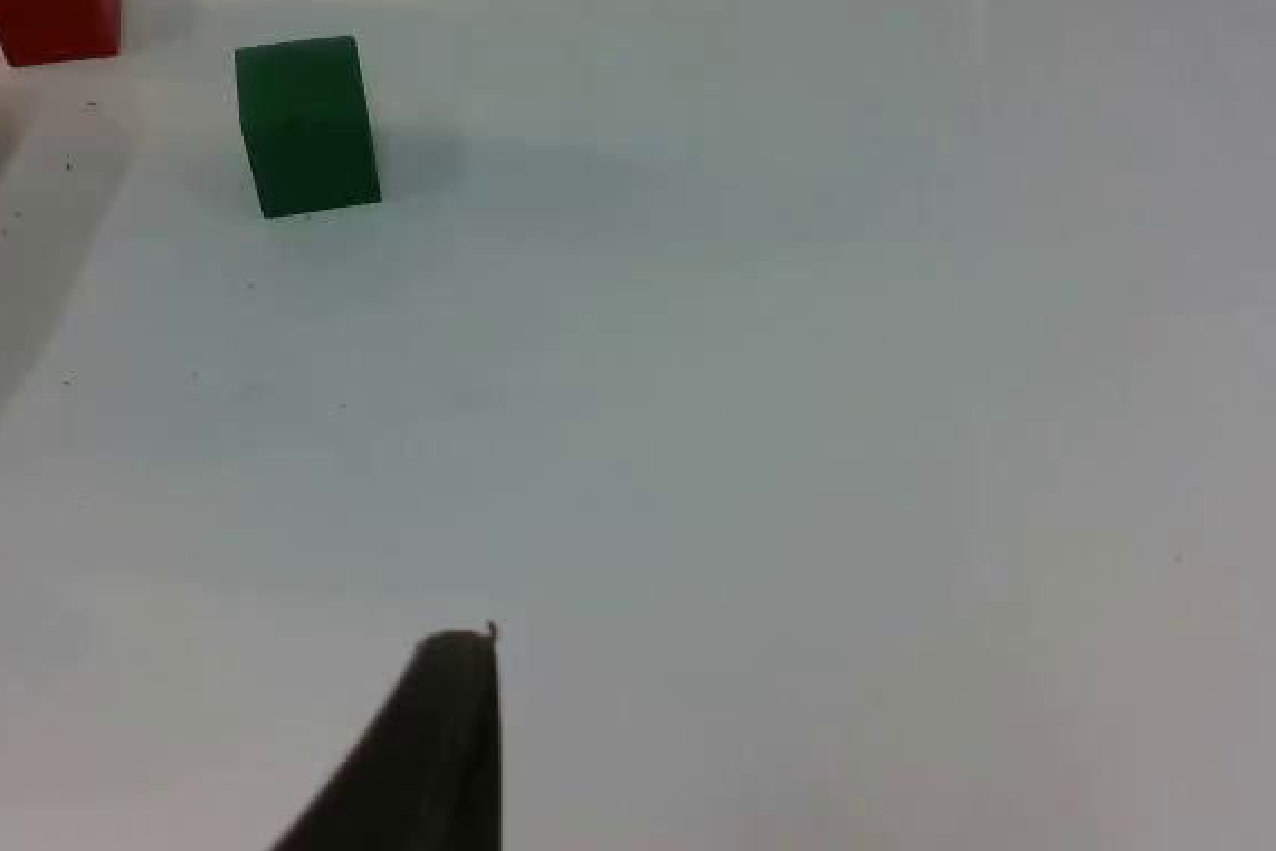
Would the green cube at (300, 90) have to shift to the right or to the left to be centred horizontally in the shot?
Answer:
Right.
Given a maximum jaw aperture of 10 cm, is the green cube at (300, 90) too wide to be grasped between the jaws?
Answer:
No.
